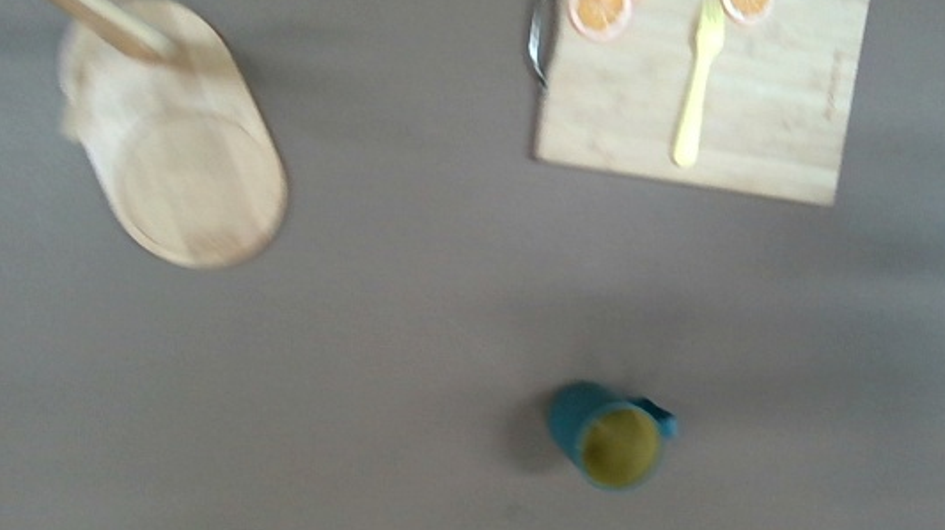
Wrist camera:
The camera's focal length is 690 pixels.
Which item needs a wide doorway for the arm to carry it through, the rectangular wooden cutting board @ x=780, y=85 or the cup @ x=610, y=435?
the rectangular wooden cutting board
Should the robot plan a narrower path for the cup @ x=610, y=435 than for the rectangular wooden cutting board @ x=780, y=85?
yes
